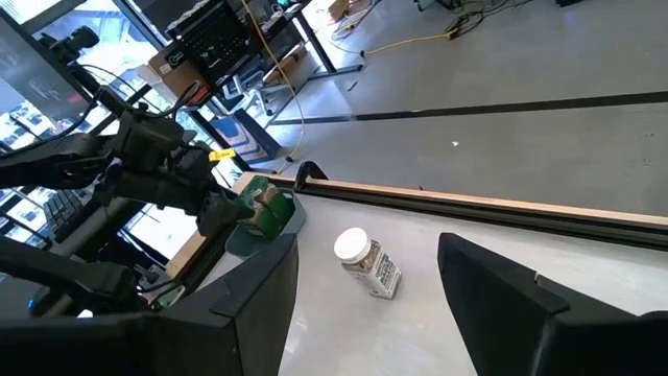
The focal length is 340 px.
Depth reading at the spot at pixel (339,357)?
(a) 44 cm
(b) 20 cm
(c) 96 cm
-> (a) 44 cm
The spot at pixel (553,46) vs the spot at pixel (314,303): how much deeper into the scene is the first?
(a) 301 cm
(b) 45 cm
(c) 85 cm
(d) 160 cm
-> (d) 160 cm
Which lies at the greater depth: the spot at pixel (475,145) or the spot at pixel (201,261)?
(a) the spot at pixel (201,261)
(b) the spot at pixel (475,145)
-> (b) the spot at pixel (475,145)
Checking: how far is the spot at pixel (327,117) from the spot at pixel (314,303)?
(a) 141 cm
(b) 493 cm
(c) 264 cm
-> (c) 264 cm
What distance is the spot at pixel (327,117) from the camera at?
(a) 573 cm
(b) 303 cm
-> (b) 303 cm
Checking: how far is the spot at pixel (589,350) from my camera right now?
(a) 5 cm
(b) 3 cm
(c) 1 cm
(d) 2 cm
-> (a) 5 cm
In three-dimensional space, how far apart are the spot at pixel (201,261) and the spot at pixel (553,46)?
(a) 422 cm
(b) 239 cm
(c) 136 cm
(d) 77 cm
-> (b) 239 cm
